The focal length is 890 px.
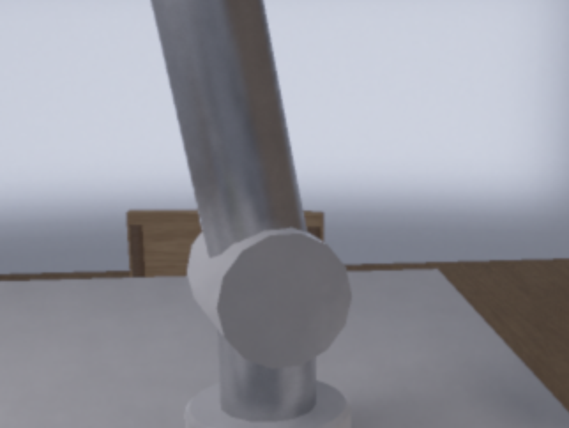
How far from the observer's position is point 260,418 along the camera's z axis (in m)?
0.701

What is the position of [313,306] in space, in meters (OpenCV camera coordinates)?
(0.022, 0.070, 0.675)

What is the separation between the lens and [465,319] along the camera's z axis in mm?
1077

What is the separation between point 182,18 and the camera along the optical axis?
0.639 meters

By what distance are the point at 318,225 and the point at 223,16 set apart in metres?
1.252

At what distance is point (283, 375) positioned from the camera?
696 mm

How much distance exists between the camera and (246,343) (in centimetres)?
66.4

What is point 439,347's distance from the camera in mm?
976

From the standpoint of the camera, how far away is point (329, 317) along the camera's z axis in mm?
680

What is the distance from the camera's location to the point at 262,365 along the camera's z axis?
671 mm

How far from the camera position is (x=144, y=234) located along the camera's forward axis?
192.2 cm

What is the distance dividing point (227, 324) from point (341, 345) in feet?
1.160

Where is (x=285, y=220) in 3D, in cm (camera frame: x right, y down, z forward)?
(0.1, 0.5, 67.9)

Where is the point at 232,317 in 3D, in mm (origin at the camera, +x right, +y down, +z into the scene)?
(-39, 76, 657)
